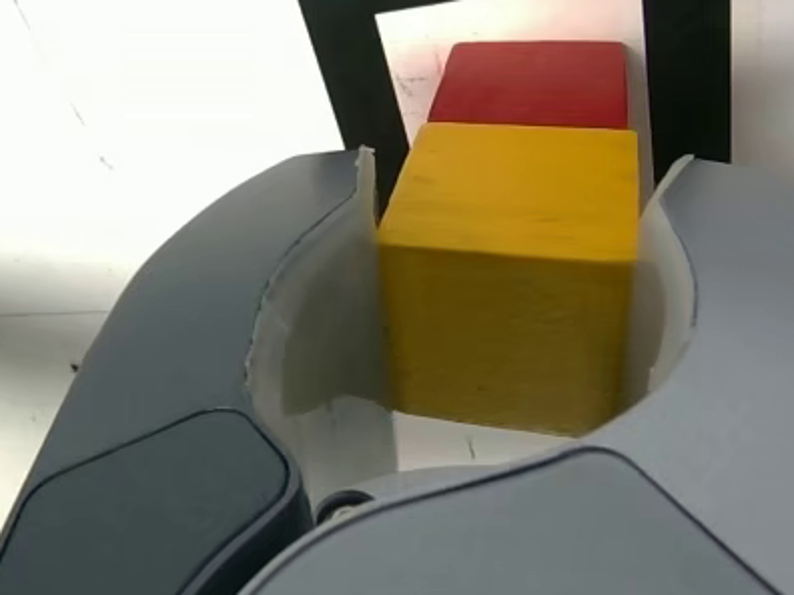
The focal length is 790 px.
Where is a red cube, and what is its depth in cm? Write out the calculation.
Location: (536, 83)
Edges: (440, 84), (628, 84)
Size in the image = 628 - 440 = 188 px
True size ≈ 4.0 cm
Distance = focal length * true size / size in the image = 790 * 4.0 / 188 = 16.8 cm
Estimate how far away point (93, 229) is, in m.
0.257
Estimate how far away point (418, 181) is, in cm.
12.3
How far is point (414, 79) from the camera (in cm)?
19.8
